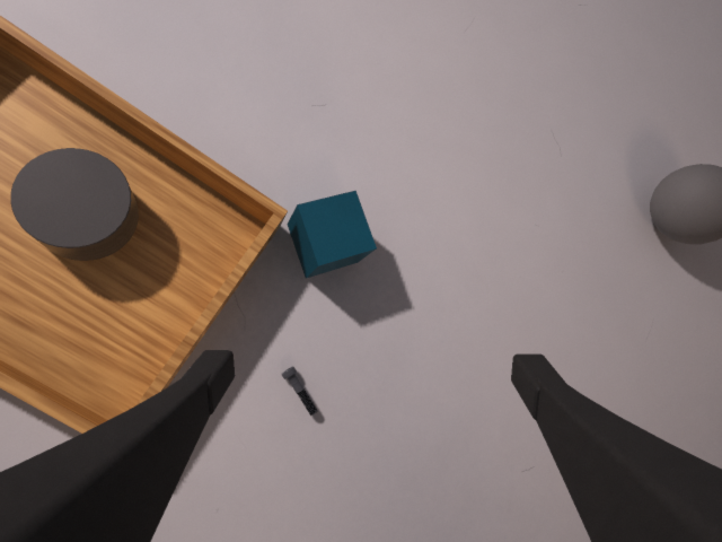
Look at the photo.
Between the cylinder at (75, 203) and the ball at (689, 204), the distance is 0.364m.
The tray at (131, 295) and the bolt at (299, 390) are 0.097m apart.
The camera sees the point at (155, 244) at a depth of 0.240m.
